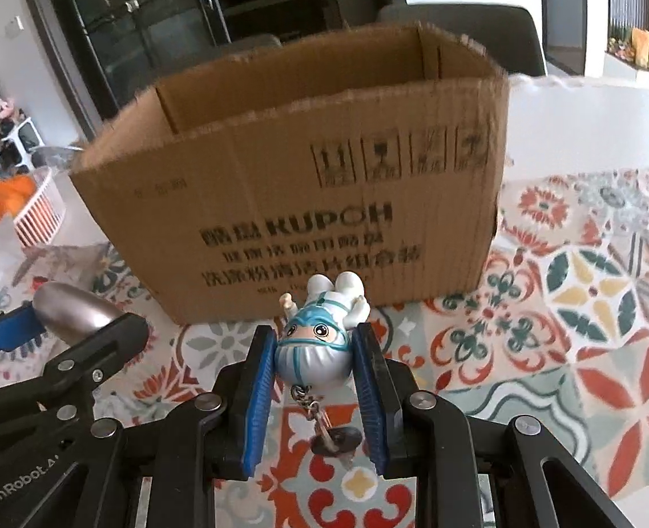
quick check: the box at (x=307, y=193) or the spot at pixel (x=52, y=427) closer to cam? the spot at pixel (x=52, y=427)
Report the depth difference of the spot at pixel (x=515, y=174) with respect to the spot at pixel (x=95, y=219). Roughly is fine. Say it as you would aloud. one hundred thirty-six millimetres
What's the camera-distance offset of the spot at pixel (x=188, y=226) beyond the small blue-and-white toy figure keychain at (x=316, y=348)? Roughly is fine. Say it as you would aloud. seventy-three millimetres
